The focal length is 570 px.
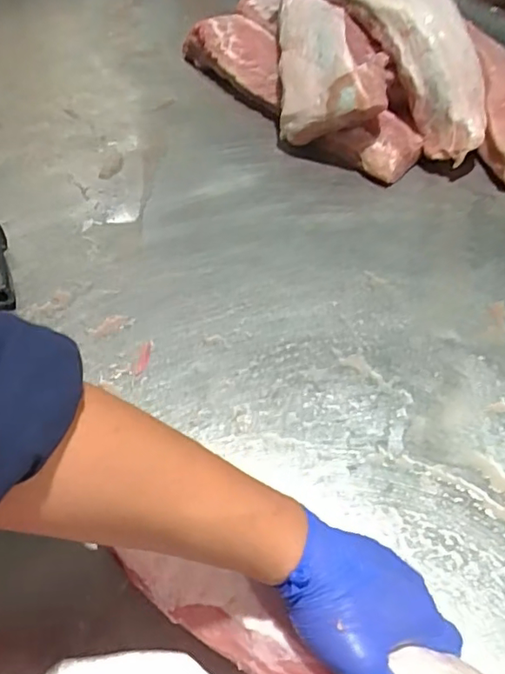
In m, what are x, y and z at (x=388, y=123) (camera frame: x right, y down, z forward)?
(0.188, -0.295, 0.804)

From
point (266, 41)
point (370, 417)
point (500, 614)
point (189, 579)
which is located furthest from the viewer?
point (266, 41)

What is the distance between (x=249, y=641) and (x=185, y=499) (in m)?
0.124

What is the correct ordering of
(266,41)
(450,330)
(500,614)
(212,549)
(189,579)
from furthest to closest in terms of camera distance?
(266,41), (450,330), (500,614), (189,579), (212,549)

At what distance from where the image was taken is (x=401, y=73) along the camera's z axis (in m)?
0.778

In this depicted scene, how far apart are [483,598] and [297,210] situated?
1.640 feet

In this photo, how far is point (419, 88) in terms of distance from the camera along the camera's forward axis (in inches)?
30.76

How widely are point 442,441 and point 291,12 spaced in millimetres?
705

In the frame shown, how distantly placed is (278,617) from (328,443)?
19.8 cm

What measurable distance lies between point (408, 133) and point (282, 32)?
0.268m

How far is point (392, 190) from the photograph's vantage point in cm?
79.8

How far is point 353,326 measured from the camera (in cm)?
62.7

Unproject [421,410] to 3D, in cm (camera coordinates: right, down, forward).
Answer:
(16.3, 7.2, 56.2)

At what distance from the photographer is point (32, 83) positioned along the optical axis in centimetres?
102.0

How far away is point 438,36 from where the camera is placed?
2.510 feet

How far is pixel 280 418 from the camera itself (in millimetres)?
550

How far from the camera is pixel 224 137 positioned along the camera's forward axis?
0.866m

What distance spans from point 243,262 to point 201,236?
0.242ft

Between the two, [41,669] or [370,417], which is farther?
[370,417]

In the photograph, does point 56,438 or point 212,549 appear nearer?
point 56,438

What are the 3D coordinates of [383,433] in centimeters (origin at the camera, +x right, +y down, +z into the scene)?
(12.4, 9.1, 54.6)

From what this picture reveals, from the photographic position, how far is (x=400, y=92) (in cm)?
79.6
